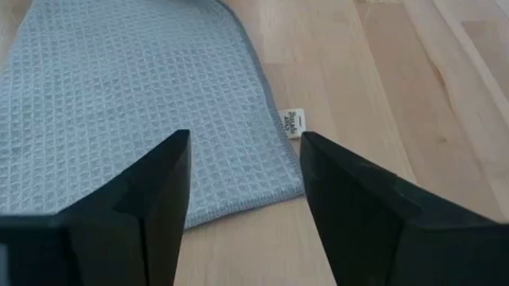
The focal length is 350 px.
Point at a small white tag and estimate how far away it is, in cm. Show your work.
Pixel: (294, 123)
Opposite edges: (291, 109), (295, 139)
Apparent size = √((295 - 291)² + (139 - 109)²) = 30 px
Physical size ≈ 2.4 cm
Depth = focal length · physical size / apparent size = 350 · 2.4 / 30 = 28.0 cm
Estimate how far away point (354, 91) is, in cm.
27.5
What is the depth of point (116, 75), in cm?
28.1
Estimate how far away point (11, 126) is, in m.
0.255
